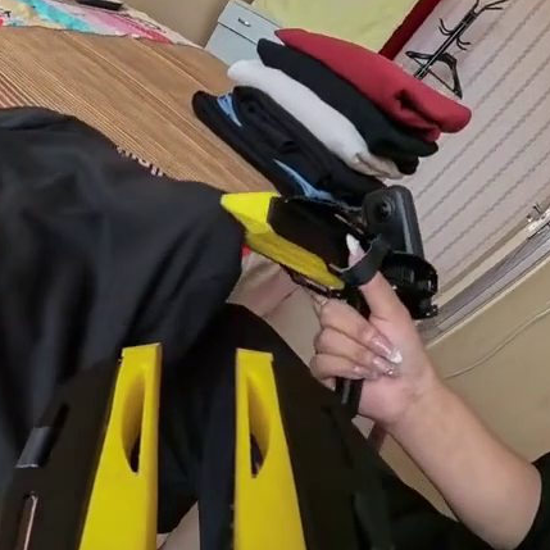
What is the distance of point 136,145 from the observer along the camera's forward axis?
59.7 centimetres

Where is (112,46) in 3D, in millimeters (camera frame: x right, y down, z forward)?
(-451, -732, 951)

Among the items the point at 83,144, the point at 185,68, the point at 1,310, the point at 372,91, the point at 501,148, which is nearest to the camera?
the point at 1,310

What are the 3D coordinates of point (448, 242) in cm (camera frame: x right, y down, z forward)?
(131.1, -28.4, 266.0)

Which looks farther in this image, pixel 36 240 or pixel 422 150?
pixel 422 150

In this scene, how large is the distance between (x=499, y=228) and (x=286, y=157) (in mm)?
2324

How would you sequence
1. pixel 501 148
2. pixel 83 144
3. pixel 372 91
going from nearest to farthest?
pixel 83 144, pixel 372 91, pixel 501 148

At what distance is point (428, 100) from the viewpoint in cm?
64.3

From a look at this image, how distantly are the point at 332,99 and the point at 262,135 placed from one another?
170mm

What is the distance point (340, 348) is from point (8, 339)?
257 millimetres

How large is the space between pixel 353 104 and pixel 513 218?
2271 millimetres

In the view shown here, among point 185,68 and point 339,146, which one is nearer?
point 339,146

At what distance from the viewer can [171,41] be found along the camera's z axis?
1.32 m

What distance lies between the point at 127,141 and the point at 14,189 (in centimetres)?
30.6

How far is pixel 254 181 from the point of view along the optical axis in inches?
29.71

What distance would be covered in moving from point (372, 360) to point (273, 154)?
616 mm

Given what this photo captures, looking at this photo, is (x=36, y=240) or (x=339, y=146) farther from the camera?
(x=339, y=146)

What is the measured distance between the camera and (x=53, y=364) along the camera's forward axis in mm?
239

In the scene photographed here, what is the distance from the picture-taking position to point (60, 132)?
44.3 centimetres

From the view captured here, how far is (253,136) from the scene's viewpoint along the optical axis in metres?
0.80

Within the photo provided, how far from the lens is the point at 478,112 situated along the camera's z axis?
2.26 metres

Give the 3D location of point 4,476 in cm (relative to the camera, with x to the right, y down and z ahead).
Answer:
(-20.9, 15.0, 19.8)

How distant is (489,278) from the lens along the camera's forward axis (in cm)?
171.2
